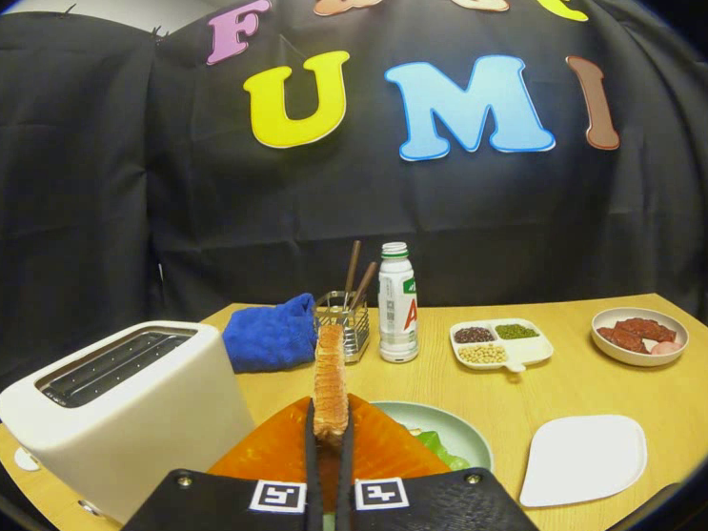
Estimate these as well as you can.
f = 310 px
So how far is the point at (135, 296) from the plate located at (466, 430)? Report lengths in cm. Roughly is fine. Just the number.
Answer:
103
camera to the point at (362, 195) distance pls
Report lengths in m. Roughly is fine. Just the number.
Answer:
0.70
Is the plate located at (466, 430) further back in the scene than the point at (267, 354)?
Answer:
no
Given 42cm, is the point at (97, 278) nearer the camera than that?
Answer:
no
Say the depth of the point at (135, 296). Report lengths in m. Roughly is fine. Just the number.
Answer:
0.85
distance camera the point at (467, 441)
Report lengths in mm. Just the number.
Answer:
243
